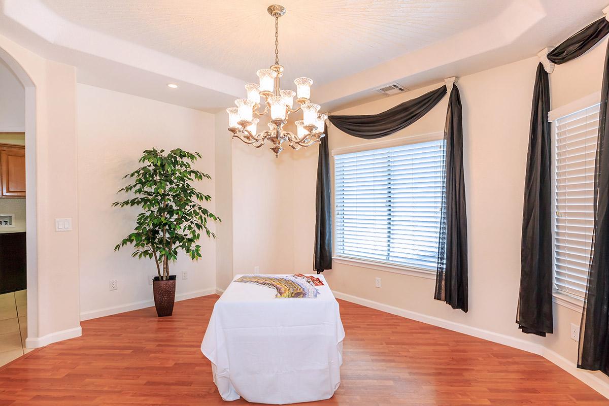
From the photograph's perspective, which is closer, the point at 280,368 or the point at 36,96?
the point at 280,368

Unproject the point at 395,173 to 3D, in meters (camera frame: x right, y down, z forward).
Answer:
(1.12, -0.37, 3.91)

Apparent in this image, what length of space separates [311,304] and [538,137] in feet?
7.88

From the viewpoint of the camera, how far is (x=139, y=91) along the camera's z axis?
383 centimetres

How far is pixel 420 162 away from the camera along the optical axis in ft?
12.1

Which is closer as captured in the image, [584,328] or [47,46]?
[584,328]

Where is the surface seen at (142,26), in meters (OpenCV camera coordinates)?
(-1.41, -1.54, 2.77)

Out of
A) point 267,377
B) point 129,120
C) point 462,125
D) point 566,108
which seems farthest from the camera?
point 129,120

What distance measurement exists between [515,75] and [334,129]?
224cm

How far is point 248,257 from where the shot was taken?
464 cm

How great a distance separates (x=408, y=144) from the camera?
377cm

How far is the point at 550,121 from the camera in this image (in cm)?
271

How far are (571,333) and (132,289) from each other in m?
4.56

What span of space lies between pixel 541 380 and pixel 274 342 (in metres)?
2.08

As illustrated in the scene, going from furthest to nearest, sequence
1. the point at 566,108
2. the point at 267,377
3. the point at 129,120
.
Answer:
1. the point at 129,120
2. the point at 566,108
3. the point at 267,377

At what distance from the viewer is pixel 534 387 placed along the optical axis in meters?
2.32

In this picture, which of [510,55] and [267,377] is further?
[510,55]

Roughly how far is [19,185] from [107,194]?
2.10 m

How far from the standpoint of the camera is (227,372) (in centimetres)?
206

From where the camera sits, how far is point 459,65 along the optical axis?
3.07 m

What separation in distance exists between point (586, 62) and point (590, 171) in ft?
2.75

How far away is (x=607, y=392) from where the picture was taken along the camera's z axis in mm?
2199

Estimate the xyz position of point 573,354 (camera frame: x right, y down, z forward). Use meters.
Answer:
(2.12, 1.20, 2.50)
